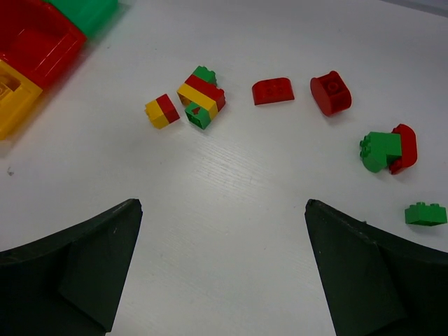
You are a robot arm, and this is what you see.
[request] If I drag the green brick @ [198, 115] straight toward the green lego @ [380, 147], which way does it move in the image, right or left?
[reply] right
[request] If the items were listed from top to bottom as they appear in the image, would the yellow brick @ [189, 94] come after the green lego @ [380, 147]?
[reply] no
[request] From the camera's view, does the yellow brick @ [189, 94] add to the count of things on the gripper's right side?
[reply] no
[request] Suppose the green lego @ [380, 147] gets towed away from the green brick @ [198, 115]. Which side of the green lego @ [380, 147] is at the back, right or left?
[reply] left
